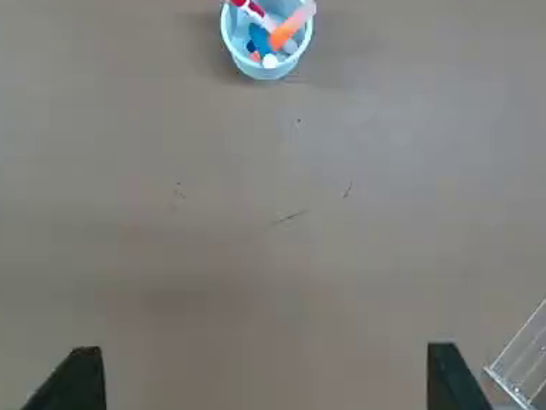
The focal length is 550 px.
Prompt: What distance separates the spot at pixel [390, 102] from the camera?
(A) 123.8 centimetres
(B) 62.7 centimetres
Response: B

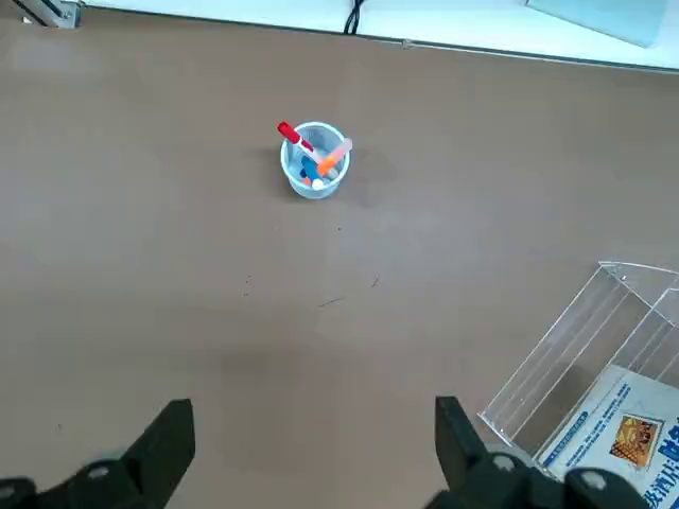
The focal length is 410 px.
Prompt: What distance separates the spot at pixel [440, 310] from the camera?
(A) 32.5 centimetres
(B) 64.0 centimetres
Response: B

